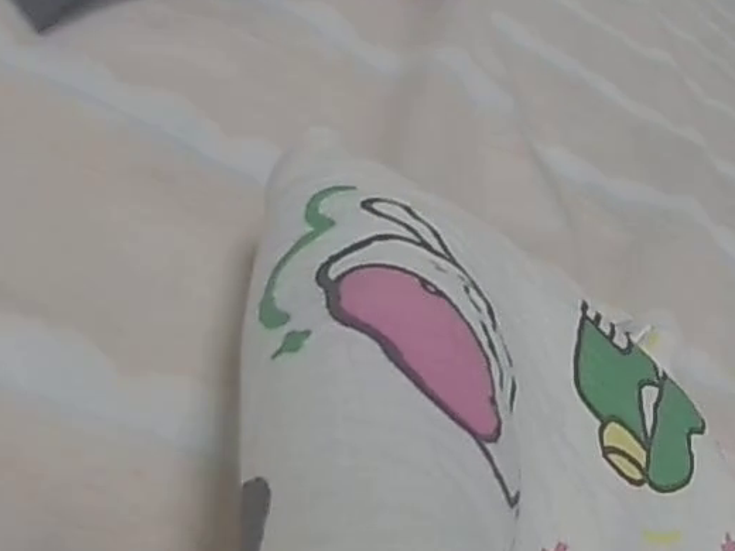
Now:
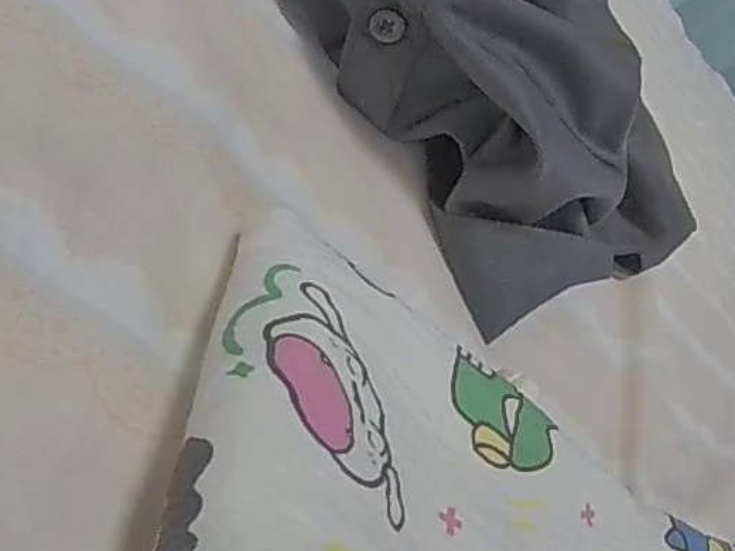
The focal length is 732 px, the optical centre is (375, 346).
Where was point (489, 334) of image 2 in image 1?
[36, 16]
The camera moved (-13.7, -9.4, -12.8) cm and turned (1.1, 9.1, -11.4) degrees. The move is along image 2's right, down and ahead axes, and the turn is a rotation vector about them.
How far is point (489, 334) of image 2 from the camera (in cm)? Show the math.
In image 1: (36, 16)
Lens distortion: too large to triangulate
Estimated depth ≈ 28.2 cm
